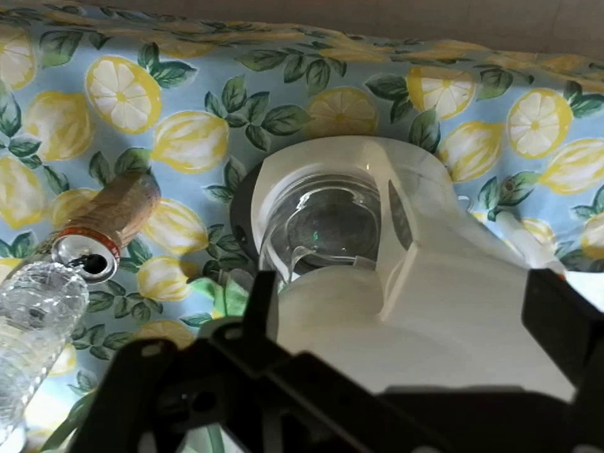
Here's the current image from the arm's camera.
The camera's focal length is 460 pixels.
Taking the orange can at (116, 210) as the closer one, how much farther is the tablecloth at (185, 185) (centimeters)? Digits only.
10.5
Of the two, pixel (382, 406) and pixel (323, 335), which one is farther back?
pixel (323, 335)
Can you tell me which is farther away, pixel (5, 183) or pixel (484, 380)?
pixel (5, 183)
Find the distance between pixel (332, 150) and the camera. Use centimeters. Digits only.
48.1
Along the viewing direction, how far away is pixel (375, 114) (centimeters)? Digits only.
50.7
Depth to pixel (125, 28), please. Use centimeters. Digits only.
53.3
